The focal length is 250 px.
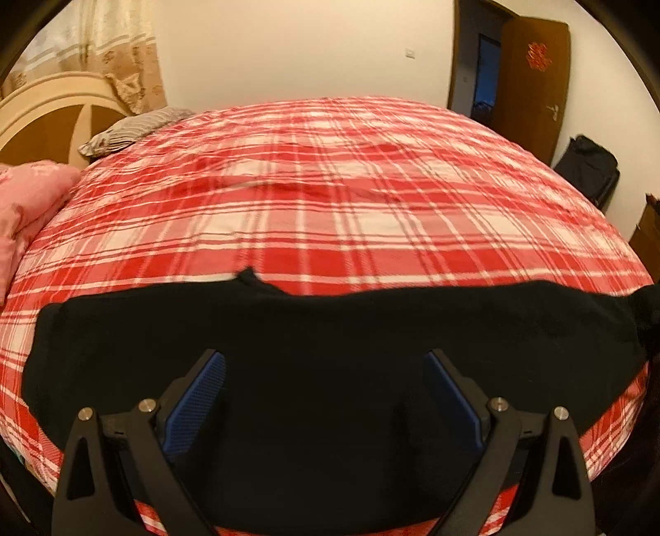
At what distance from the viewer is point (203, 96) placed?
1.33 meters

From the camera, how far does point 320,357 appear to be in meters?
0.14

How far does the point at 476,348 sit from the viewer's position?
12.3cm

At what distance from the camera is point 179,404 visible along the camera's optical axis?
6.9 centimetres

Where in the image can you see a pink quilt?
[29, 198]

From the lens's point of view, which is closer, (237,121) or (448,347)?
(448,347)

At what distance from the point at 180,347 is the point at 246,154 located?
15.11 inches

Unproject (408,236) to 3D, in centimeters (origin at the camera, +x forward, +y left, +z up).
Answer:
(24.1, -8.7, 4.5)

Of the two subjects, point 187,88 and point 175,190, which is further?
point 187,88

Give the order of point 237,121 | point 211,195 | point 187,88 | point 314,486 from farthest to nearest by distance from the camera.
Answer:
point 187,88
point 237,121
point 211,195
point 314,486

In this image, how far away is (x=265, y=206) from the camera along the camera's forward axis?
0.897 ft

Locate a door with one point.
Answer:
[532, 83]

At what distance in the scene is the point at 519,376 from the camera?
0.392 ft

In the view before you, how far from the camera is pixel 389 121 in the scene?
0.62m

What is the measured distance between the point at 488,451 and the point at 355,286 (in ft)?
0.52

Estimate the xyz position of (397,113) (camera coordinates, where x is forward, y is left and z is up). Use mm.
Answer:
(760, -280, 627)

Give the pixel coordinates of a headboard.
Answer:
(49, 120)

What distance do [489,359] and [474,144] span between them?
26.69 inches

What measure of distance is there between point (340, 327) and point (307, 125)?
1.968ft

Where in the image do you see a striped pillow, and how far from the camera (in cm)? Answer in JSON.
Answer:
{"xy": [136, 128], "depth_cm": 71.4}

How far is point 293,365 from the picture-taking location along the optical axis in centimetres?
13.4

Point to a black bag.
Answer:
(590,169)
